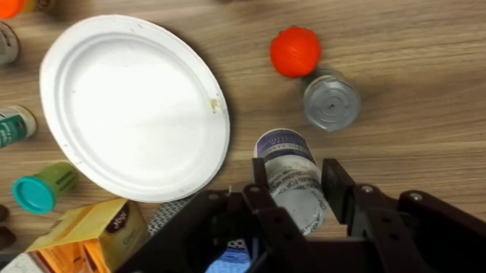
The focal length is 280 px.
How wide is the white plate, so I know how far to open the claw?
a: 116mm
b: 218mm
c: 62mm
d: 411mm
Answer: b
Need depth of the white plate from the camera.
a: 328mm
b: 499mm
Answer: a
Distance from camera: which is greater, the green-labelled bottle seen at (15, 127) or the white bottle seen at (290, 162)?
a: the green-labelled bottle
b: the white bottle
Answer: a
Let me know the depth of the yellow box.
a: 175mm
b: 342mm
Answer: b
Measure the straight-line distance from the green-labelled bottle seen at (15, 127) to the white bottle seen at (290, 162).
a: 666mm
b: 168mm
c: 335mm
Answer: c
